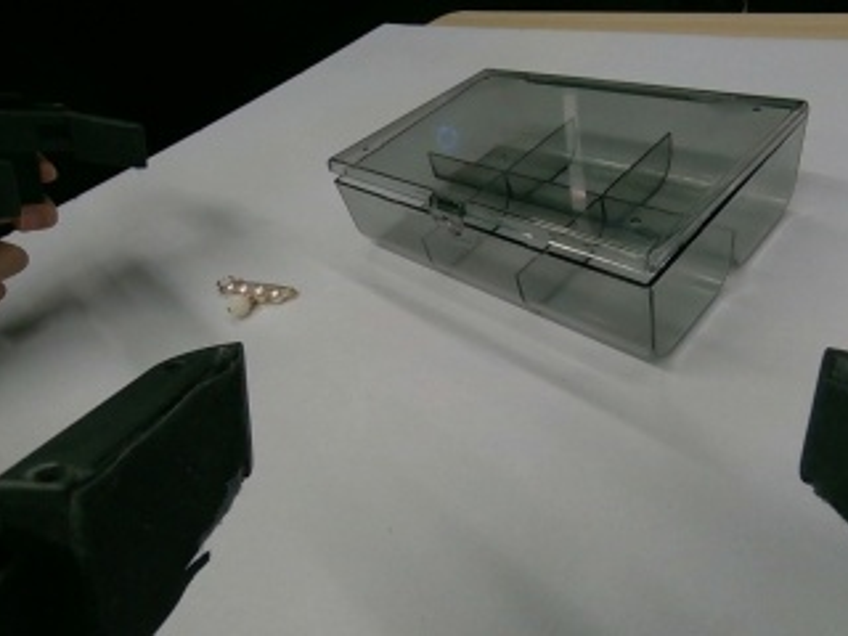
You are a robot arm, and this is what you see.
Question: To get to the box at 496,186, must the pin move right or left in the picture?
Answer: right

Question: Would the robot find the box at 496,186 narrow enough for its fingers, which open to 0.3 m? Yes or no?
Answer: yes

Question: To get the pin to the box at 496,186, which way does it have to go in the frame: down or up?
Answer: up

